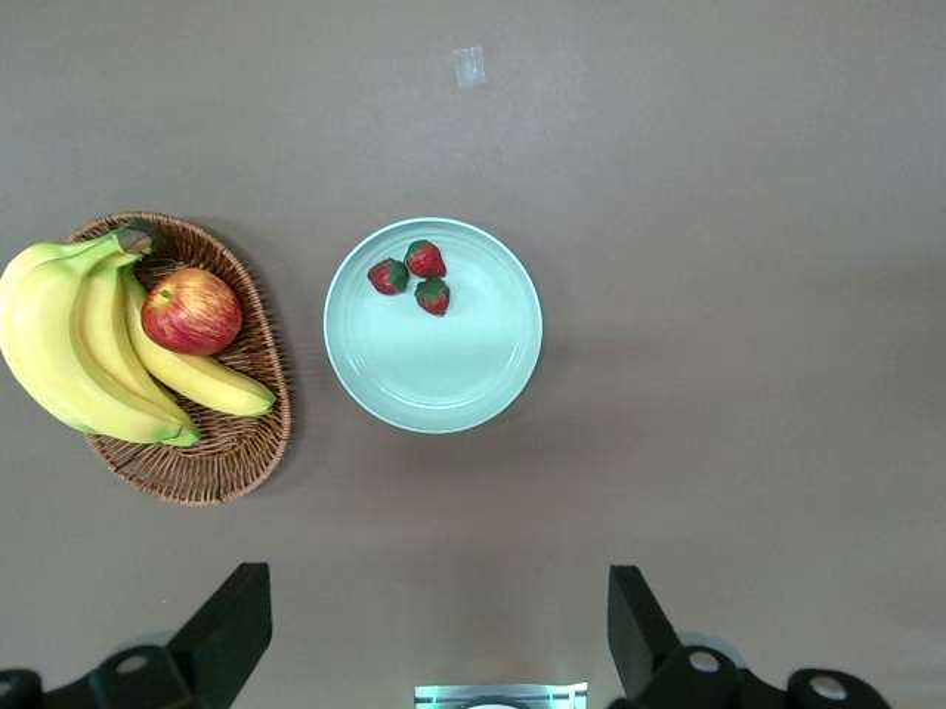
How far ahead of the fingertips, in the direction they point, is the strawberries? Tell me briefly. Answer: 345 mm forward.
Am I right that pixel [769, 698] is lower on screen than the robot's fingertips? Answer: Yes.
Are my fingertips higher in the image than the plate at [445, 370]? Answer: No.
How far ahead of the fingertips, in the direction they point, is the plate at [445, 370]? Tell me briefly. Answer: 385 mm forward.
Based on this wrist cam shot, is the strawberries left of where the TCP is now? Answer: yes
